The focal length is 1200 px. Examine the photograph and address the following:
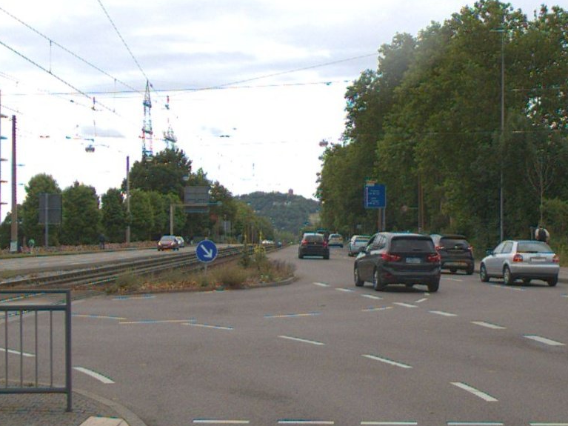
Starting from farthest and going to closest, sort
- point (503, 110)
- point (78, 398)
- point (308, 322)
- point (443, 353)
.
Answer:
1. point (503, 110)
2. point (308, 322)
3. point (443, 353)
4. point (78, 398)

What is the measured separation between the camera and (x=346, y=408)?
36.2ft

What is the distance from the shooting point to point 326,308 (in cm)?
2564

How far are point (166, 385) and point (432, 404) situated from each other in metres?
2.98

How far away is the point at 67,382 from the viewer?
12871mm

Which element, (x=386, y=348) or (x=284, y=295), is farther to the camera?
(x=284, y=295)

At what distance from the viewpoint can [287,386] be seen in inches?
502

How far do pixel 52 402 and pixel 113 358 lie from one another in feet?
15.6

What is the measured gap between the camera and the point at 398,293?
105 ft

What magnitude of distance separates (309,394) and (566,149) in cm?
5193

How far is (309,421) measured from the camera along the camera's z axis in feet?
33.9

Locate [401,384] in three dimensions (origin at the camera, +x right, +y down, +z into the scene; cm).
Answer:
(126, 177, 1285)

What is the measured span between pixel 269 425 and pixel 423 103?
62209 millimetres

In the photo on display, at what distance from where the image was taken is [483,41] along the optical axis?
6786 centimetres

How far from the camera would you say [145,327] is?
66.2 feet

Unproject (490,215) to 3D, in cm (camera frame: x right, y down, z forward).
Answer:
(1182, 17, 6780)

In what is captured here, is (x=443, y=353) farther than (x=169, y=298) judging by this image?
No

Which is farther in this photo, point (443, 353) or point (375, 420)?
point (443, 353)

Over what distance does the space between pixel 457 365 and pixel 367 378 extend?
1950 mm

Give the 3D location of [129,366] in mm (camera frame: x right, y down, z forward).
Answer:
(-1866, 1770, 14556)

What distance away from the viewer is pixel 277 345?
675 inches

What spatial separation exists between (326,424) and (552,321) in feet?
42.7

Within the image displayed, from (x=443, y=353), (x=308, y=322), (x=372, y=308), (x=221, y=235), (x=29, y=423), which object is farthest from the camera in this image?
(x=221, y=235)
